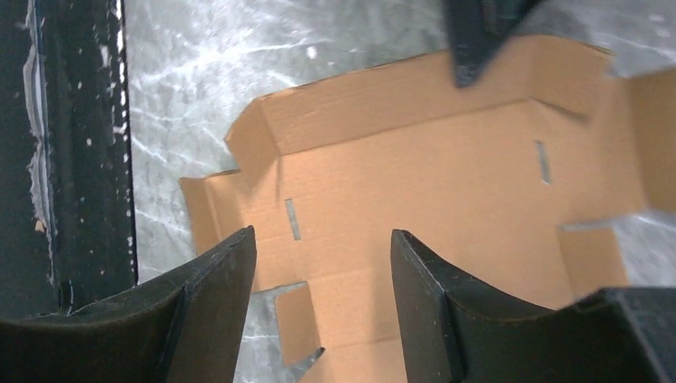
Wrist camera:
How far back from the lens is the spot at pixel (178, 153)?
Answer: Approximately 28.3 cm.
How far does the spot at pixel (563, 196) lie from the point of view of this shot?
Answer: Approximately 26.7 cm.
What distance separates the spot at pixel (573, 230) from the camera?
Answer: Approximately 26.9 cm.
